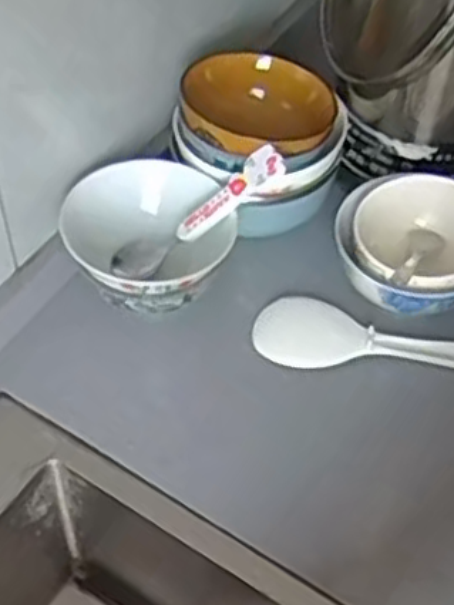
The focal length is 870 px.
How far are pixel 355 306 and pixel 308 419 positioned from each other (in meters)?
0.107

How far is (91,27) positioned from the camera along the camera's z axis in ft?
2.204

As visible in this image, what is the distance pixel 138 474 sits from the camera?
0.632m

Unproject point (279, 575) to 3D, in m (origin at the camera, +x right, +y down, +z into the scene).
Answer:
(0.037, 0.188, 0.586)

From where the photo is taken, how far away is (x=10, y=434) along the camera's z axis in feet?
2.138

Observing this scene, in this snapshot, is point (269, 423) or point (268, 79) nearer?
point (269, 423)

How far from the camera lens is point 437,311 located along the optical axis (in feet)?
2.243

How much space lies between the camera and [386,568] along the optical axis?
0.659 metres

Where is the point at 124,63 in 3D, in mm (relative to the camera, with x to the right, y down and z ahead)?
(-85, -193, 732)

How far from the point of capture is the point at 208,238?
2.284 ft

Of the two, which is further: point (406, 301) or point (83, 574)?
point (83, 574)

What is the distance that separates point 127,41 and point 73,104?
86mm

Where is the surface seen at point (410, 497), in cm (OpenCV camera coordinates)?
(14.1, 15.1, 67.6)

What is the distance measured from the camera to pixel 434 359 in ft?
2.294

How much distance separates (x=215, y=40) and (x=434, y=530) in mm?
478

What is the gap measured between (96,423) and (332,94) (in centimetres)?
34.0

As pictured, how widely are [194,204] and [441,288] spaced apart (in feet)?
0.665

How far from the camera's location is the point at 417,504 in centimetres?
67.4

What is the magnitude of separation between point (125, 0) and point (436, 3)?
23.5 cm

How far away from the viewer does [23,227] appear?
2.241 ft
